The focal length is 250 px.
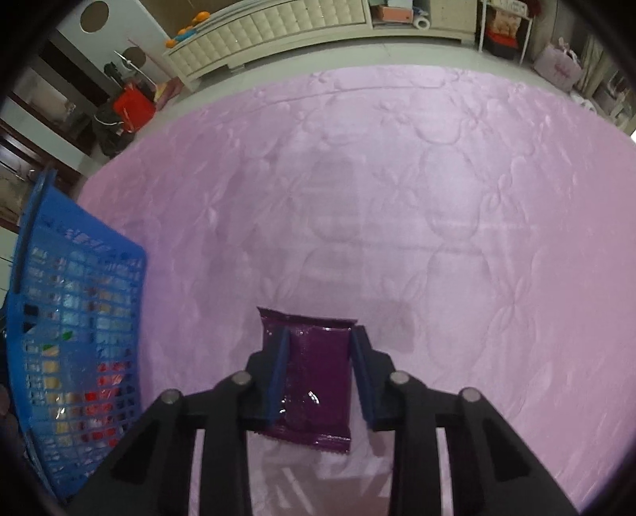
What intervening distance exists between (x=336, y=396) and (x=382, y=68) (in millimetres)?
279

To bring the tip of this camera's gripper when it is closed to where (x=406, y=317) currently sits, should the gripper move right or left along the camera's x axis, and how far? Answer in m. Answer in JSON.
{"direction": "right", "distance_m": 0.047}

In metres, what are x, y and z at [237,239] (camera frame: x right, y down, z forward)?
(-0.060, -0.021, 0.168)

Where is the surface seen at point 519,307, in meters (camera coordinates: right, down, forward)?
(0.122, 0.024, 0.111)

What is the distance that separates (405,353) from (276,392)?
0.257 feet

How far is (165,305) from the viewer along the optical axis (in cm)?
17.4

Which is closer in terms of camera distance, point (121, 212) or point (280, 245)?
point (280, 245)

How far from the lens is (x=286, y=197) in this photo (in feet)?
0.542

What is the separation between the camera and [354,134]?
16.4cm

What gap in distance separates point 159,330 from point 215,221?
0.349ft

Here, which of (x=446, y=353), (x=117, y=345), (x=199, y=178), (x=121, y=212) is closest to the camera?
(x=446, y=353)

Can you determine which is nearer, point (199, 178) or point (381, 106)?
point (381, 106)

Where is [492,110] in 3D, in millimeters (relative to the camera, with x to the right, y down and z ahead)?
(153, -140, 140)

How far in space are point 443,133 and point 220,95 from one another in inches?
49.68

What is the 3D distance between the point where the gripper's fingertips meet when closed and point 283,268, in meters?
0.050

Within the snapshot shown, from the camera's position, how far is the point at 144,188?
0.729 feet

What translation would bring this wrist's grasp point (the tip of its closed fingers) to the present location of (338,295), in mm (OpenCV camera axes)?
(9, -21, 12)

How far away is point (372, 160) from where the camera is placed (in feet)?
0.511

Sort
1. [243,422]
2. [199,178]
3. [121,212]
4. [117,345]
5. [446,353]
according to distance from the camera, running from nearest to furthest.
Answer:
1. [243,422]
2. [446,353]
3. [117,345]
4. [199,178]
5. [121,212]

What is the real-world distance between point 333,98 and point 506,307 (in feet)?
0.697

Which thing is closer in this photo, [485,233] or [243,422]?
[243,422]

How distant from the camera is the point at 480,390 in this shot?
0.352 ft

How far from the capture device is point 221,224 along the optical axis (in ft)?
0.574

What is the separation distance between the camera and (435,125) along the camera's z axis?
0.150 meters

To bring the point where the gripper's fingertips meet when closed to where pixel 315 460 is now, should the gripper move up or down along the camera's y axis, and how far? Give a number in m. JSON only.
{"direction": "down", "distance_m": 0.086}

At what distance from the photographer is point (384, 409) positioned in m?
0.068

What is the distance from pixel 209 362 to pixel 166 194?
0.563 feet
